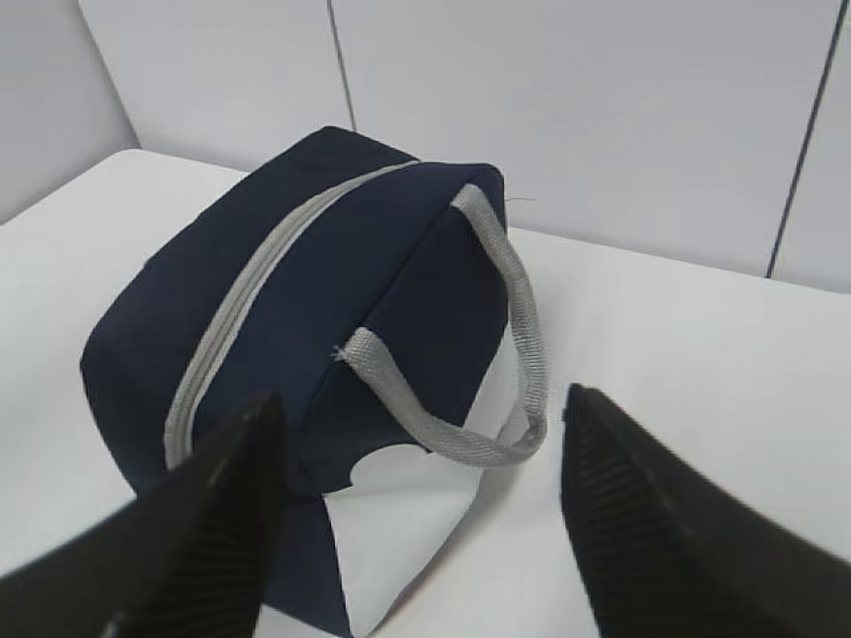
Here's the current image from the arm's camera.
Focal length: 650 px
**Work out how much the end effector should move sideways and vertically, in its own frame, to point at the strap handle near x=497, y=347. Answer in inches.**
1.7 in right, then 3.9 in down

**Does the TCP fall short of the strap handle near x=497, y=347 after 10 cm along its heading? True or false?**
true

